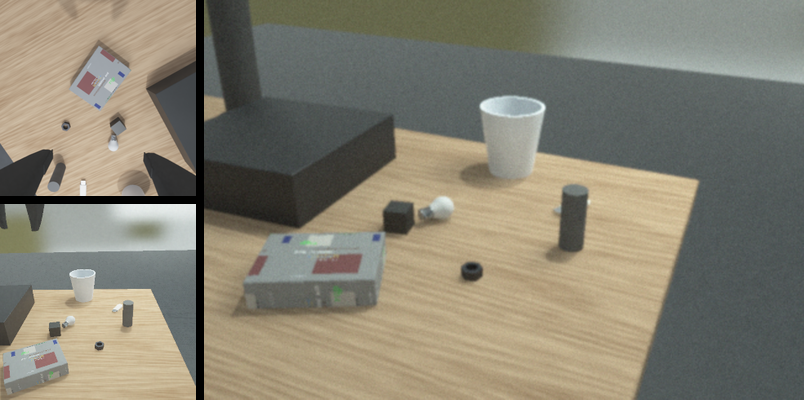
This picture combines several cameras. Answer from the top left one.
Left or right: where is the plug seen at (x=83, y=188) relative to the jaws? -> left
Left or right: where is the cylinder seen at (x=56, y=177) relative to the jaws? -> left
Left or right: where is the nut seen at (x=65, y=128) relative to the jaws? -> left
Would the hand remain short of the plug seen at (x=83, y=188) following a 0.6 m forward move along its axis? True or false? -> false
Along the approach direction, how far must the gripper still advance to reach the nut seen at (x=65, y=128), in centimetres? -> 26.3 cm
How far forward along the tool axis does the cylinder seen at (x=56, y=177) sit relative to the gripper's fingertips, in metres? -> 0.214 m
